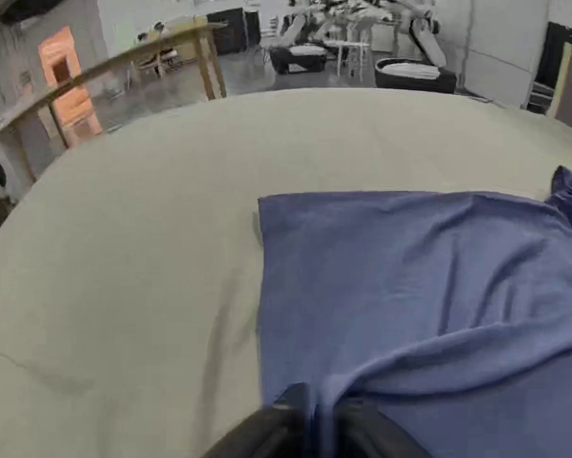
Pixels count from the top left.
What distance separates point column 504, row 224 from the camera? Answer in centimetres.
24.3 cm or so.

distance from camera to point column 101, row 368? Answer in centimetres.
18.1 cm or so.

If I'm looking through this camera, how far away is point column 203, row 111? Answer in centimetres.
69.7 cm.

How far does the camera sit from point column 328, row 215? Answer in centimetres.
About 27.1 cm.

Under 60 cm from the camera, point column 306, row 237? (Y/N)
Y

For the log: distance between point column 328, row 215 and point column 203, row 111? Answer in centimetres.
Roughly 60.0 cm in a straight line.

